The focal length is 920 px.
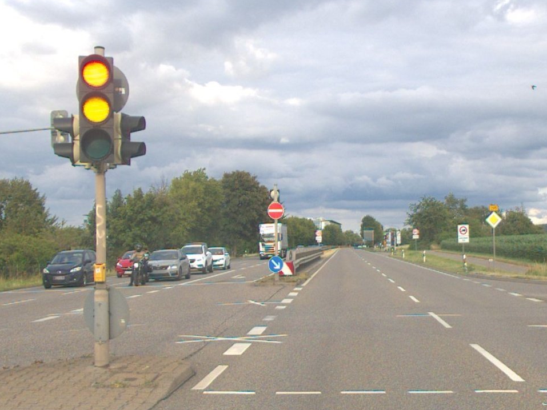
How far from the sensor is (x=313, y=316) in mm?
20026

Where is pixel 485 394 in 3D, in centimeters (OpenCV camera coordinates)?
(217, 185, 926)

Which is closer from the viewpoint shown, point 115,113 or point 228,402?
point 228,402

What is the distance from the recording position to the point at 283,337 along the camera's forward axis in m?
15.5

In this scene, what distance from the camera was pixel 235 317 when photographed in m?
20.0

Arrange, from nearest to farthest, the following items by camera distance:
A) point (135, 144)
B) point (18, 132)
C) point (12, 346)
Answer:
point (135, 144) → point (12, 346) → point (18, 132)

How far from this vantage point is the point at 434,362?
1198 centimetres

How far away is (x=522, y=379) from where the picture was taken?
10.3 m

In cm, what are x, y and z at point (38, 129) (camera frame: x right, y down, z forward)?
(-883, -269, 3604)

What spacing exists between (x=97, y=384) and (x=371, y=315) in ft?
38.0

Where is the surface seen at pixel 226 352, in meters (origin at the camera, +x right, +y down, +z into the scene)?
(-0.68, 2.03, 13.41)

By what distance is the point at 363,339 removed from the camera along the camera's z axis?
590 inches

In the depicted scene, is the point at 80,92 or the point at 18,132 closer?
the point at 80,92

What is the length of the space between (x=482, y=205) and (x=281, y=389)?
121 feet

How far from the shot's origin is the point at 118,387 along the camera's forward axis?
31.2 ft

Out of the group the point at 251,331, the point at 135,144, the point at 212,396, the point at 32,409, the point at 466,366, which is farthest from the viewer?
the point at 251,331

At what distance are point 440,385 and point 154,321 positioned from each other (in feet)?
34.4

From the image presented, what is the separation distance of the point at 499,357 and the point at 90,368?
5418mm

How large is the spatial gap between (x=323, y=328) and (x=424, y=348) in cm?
372

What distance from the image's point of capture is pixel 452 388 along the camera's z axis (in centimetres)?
982

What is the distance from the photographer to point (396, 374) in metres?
10.8

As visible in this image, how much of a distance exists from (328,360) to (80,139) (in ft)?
13.9

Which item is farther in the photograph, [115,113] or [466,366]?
[466,366]
